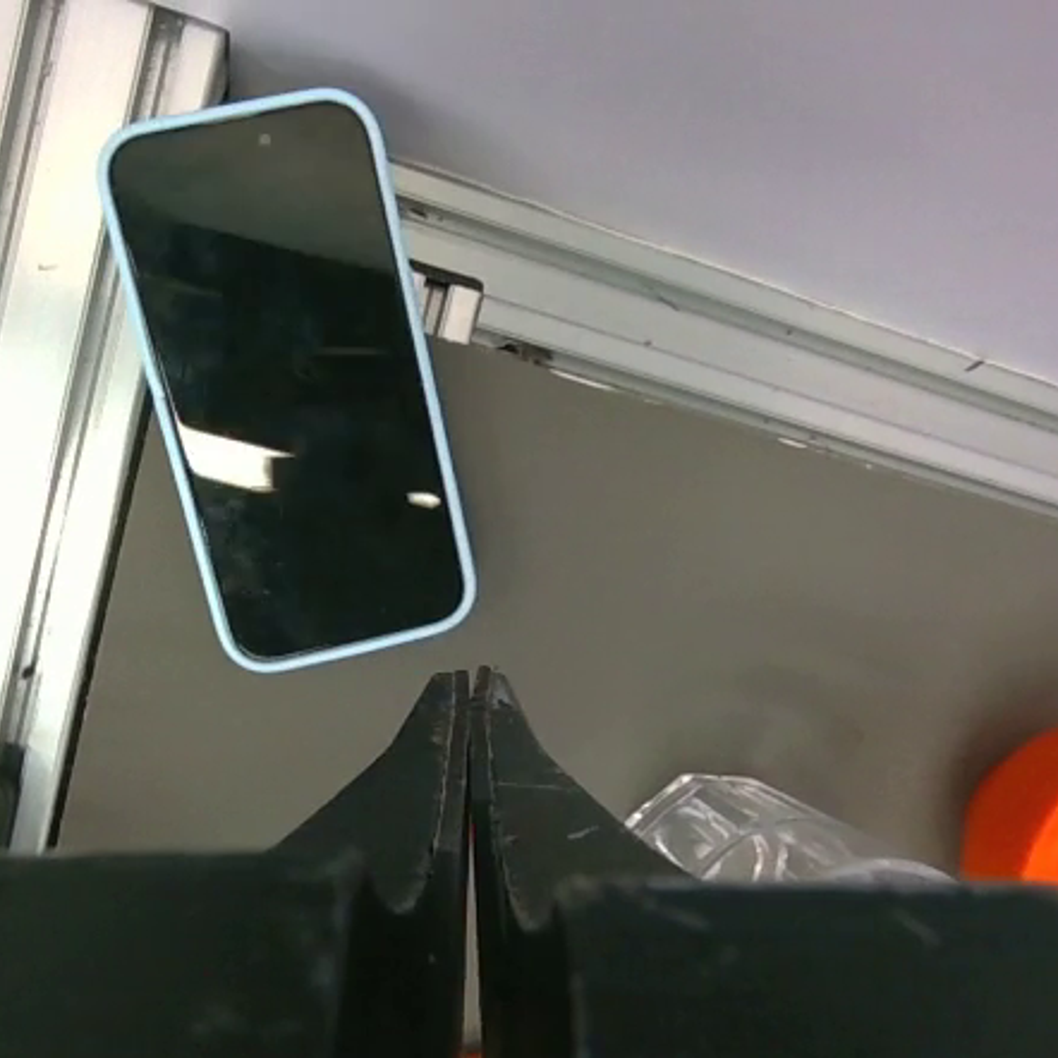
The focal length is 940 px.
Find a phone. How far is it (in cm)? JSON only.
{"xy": [252, 221], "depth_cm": 25.3}
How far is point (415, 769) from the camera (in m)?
0.102
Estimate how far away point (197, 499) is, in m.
0.262
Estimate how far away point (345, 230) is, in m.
0.257
